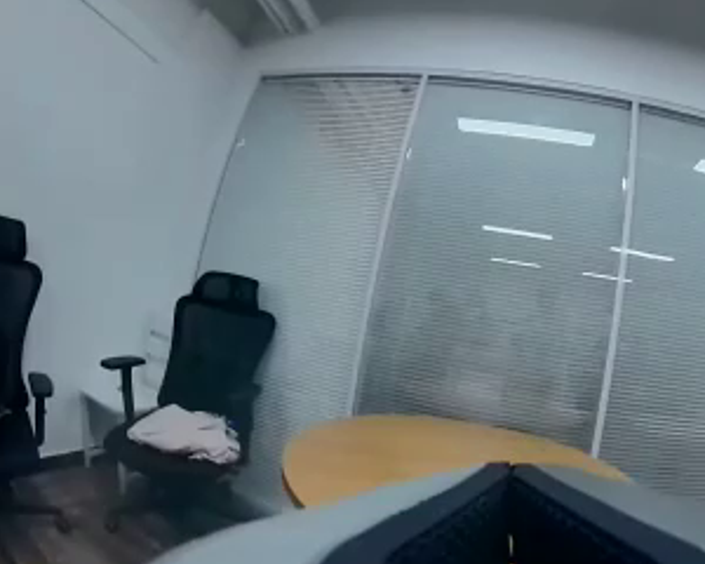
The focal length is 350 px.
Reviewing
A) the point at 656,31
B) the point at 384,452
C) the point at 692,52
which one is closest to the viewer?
the point at 384,452

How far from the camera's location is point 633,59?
1.29 m

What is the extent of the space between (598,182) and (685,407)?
1.12 m

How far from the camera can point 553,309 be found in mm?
1318

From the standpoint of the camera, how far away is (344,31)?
207.8 centimetres

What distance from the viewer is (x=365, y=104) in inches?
74.59

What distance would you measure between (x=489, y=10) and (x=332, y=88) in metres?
1.02

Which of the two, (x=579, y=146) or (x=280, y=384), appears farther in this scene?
(x=280, y=384)

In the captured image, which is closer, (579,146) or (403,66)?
(579,146)

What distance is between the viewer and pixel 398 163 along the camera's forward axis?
172.9 centimetres

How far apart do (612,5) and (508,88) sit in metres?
0.91

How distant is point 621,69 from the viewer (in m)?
1.32

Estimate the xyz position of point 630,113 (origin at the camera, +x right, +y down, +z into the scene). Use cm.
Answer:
(127.1, -87.6, 126.9)

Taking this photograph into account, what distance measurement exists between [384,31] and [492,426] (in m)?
2.26

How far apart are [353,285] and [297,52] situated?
1586 mm

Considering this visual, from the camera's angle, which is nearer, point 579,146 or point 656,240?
point 656,240

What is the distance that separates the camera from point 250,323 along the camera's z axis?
184.1 centimetres

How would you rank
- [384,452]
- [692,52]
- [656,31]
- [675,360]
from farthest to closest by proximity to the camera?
[656,31] → [692,52] → [675,360] → [384,452]

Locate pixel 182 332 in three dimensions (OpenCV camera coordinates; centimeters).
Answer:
(-85.9, 24.0, 186.2)

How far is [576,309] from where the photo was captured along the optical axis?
1272 millimetres

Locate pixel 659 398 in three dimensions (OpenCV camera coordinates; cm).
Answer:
(122.8, 51.0, 104.9)

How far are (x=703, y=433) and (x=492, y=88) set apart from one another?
2.00 meters

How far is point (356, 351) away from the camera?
168.2 cm
